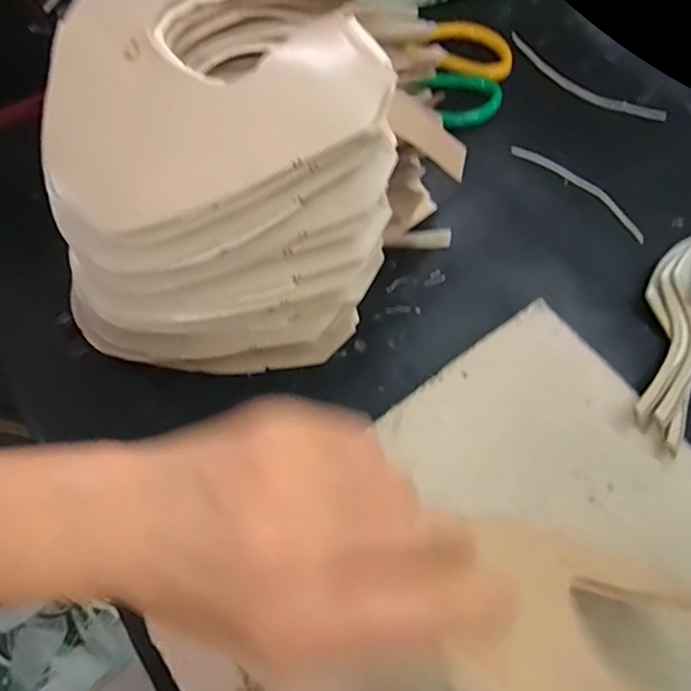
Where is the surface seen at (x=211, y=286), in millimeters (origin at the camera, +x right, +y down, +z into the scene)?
(-69, -30, 285)

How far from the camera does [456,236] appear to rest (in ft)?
1.328

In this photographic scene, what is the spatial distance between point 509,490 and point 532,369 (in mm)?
76

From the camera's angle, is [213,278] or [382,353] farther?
[382,353]

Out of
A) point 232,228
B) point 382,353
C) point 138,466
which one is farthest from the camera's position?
point 382,353

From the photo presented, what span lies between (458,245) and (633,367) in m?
0.144

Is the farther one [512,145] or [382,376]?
[512,145]

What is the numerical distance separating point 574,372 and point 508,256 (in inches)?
4.15

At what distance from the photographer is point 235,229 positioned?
265mm

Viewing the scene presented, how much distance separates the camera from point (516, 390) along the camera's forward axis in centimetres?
33.3

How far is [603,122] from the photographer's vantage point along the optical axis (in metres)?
0.434

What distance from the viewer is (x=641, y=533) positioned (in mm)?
289

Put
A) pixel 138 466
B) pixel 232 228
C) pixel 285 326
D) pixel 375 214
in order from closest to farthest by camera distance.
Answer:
pixel 138 466 < pixel 232 228 < pixel 375 214 < pixel 285 326

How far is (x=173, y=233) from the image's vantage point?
0.857 ft

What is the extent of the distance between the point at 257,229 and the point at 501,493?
7.63 inches

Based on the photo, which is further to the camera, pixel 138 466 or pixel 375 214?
pixel 375 214

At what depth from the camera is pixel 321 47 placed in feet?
0.853

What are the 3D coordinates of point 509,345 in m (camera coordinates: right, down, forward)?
(0.102, 0.000, 0.342)

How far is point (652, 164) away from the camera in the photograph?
0.417 metres

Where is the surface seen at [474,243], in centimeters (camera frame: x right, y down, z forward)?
(9.5, -7.5, 40.4)

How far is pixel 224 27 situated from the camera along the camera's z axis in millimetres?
304

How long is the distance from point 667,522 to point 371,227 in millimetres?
221

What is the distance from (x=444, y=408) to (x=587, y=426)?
0.276 feet
